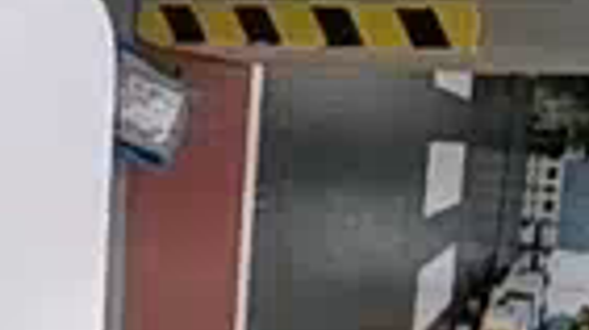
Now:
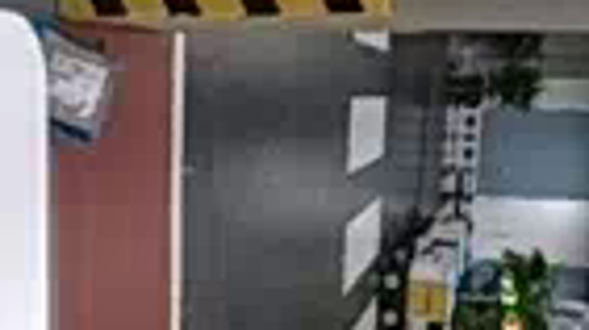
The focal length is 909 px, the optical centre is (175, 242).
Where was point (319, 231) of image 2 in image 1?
[390, 276]
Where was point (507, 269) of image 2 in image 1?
[584, 326]
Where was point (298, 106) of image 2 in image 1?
[376, 147]
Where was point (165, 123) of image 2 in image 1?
[238, 154]
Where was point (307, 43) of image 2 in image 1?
[386, 85]
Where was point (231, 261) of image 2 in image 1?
[299, 299]
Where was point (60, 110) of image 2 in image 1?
[134, 133]
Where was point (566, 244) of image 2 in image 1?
out of view
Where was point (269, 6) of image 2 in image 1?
[351, 37]
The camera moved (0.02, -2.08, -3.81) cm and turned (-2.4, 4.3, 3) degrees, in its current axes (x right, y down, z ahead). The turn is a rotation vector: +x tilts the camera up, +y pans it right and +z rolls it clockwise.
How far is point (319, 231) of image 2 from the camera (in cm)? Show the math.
In image 1: (390, 276)
Lens distortion: small
Corrected for the turn = (390, 276) rotated by (2.4, -4.3, -3) degrees = (319, 228)
Shift in y = 228 − 231 = -3 px, too small to triangulate
Estimated depth ≈ 580.6 cm
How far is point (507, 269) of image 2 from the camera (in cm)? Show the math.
In image 1: (584, 326)
Lens distortion: small
Corrected for the turn = (584, 326) rotated by (2.4, -4.3, -3) degrees = (506, 267)
Shift in y = 267 − 269 = -2 px, too small to triangulate
Estimated depth ≈ 1002.6 cm
